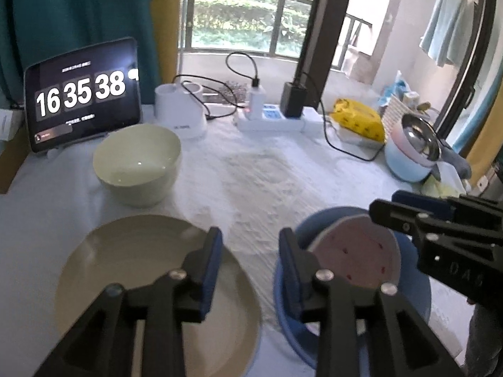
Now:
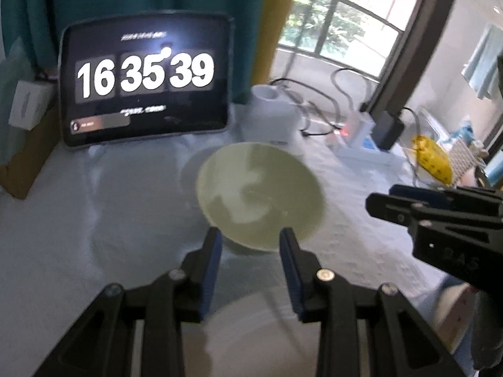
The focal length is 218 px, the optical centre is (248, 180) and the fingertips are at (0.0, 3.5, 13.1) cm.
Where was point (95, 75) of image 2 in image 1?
[47, 99]
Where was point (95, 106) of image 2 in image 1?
[49, 121]
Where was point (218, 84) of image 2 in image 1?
[130, 91]
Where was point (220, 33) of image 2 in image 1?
[126, 53]
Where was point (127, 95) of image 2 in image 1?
[69, 110]
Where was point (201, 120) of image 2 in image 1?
[120, 120]
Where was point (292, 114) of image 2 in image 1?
[190, 103]
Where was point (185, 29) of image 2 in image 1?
[102, 56]
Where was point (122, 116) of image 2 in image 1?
[67, 125]
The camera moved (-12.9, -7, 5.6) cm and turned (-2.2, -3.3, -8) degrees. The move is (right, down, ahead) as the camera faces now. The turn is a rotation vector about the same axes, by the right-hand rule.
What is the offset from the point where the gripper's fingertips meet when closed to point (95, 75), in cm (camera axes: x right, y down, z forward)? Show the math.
In image 1: (47, 99)
Lens distortion: too large to triangulate
Depth ≈ 20.3 cm
Right of the camera ≈ -19.5 cm
Down from the camera ≈ -13.5 cm
From the fingertips = (right, down, depth) - fingertips = (-19.5, -13.5, 20.3) - (0.0, 3.5, 13.1) = (-19.5, -17.0, 7.2) cm
Would closing now pinch that exact spot? no
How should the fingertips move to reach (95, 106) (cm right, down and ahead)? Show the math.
In image 1: (49, 121)
Lens distortion: too large to triangulate
Depth ≈ 21.8 cm
Right of the camera ≈ -19.6 cm
Down from the camera ≈ -9.6 cm
From the fingertips = (right, down, depth) - fingertips = (-19.6, -9.6, 21.8) - (0.0, 3.5, 13.1) = (-19.6, -13.1, 8.7) cm
Would closing now pinch that exact spot? no
